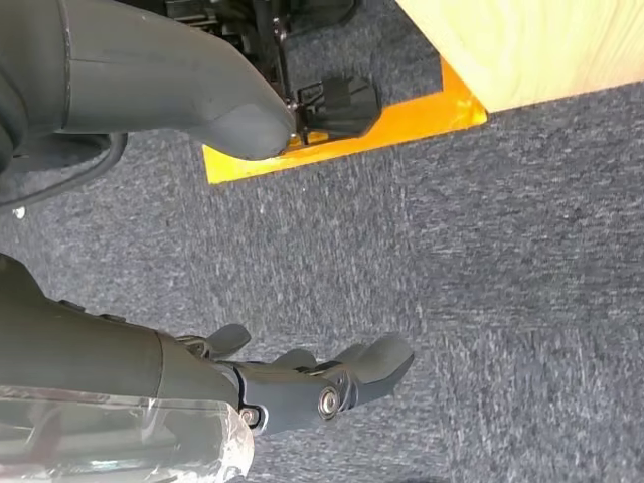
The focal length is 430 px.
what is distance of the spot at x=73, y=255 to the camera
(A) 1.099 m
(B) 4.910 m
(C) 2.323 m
A
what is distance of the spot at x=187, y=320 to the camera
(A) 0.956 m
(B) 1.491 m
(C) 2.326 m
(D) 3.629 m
A
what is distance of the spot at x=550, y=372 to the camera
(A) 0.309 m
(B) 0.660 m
B
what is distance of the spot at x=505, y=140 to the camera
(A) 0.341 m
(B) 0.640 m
B
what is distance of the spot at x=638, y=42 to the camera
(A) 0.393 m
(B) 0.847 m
A
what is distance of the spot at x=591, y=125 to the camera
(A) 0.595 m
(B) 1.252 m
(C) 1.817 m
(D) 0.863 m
A
